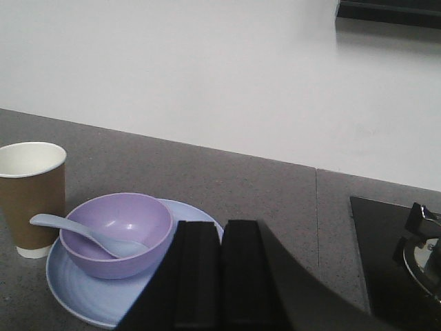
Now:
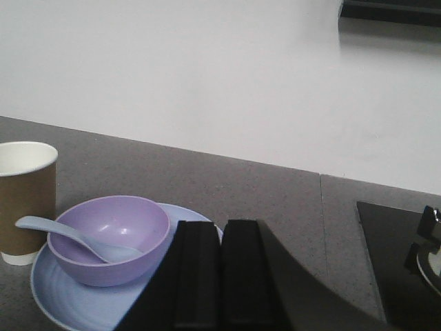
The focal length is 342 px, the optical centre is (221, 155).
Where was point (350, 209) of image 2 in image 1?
[343, 204]
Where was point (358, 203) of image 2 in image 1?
[351, 197]
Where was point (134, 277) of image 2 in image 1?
[140, 270]
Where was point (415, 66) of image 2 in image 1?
[409, 66]
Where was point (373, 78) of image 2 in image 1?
[369, 77]
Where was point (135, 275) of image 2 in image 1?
[141, 269]
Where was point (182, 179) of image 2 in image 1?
[184, 174]
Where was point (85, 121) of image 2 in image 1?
[88, 115]
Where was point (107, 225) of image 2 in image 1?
[113, 221]
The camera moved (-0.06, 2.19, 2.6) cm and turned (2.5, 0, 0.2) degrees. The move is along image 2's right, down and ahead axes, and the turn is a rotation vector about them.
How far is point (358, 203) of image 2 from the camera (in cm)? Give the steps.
Match in image 1: (351, 197)
Lens distortion: small
Corrected for the turn = (351, 197) rotated by (-2.5, 0, -0.2) degrees = (352, 212)
Parallax in y = 212 - 203 = 9 px, too small to triangulate
Depth by eye ≈ 61.9 cm
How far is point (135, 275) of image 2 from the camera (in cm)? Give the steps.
Match in image 1: (141, 269)
Lens distortion: small
Corrected for the turn = (141, 269) rotated by (-2.5, 0, -0.2) degrees = (140, 286)
Parallax in y = 286 - 275 = 11 px
Pixels from centre = 286 - 155 = 131 px
Depth = (focal length * move down - pixels from centre * move ahead) / parallax = (342 * 2.19 - 131 * 2.6) / 11 = (748.98 - 340.6) / 11 = 408.38 / 11 = 37.1 cm
